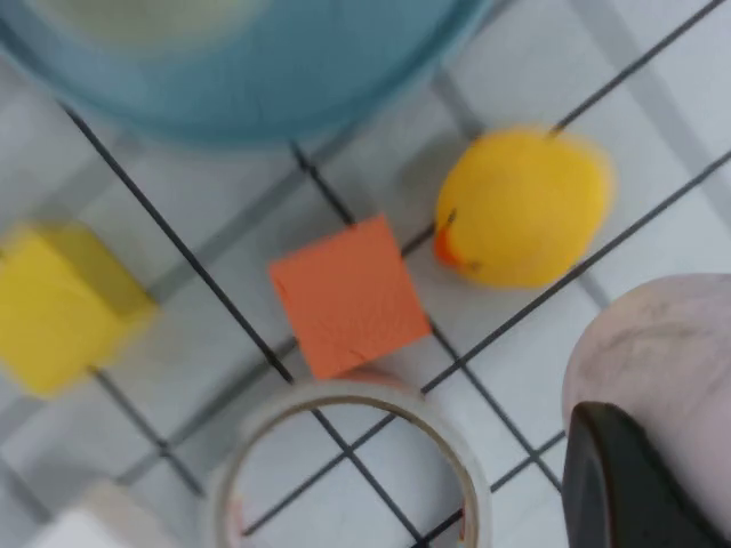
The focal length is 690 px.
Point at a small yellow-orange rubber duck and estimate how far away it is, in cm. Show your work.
Position in the image: (523, 202)
Edges: (495, 287), (547, 131)
Span in the image = sqrt((547 - 495)^2 + (287 - 131)^2) = 164 px
Physical span: about 5.1 cm
Depth = focal length * physical span / span in the image = 690 * 5.1 / 164 = 21.5 cm
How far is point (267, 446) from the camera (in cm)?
24.6
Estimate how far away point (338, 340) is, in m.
0.209
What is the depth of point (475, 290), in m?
0.243
